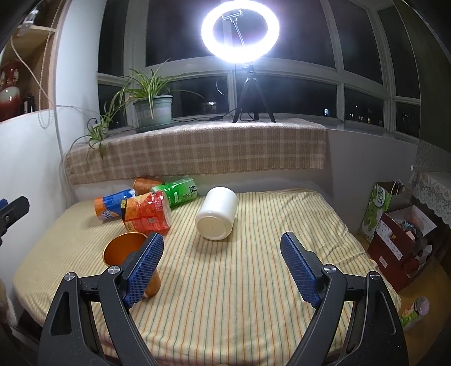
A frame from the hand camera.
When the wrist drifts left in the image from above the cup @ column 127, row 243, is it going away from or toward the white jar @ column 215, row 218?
away from
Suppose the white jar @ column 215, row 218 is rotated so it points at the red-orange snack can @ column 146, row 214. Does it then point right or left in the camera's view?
left
